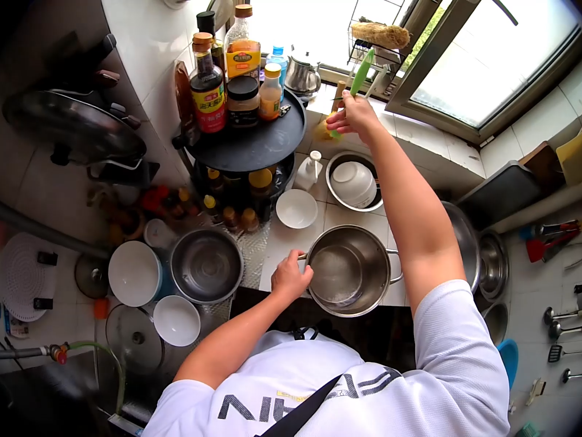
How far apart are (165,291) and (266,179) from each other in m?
0.461

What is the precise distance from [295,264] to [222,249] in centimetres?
26.3

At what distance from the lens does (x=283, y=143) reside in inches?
18.66

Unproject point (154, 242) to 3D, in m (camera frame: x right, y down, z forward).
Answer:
(-0.400, 0.068, 0.568)

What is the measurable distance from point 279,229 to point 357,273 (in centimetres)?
29.7

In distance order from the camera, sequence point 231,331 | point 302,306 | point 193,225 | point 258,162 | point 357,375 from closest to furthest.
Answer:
1. point 357,375
2. point 231,331
3. point 258,162
4. point 193,225
5. point 302,306

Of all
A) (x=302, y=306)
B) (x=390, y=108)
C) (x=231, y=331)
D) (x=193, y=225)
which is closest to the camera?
(x=231, y=331)

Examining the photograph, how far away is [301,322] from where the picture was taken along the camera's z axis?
4.003ft

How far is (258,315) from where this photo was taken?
1.404 ft

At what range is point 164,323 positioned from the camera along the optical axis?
53.9cm

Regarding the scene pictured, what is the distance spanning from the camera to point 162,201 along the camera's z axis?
587 mm

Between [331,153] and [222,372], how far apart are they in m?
0.681

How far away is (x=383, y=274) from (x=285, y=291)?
309 millimetres

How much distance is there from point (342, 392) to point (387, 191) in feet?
1.002

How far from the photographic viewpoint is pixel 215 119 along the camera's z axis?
0.398m

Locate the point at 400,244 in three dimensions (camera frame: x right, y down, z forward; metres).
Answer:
(0.169, 0.040, 0.318)

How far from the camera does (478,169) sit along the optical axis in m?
0.672

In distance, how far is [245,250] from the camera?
0.688 meters

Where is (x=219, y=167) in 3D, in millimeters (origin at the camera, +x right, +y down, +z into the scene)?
(-148, -106, 440)

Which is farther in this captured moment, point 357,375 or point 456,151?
point 456,151

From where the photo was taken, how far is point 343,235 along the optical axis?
26.64 inches

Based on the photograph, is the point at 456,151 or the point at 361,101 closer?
the point at 361,101
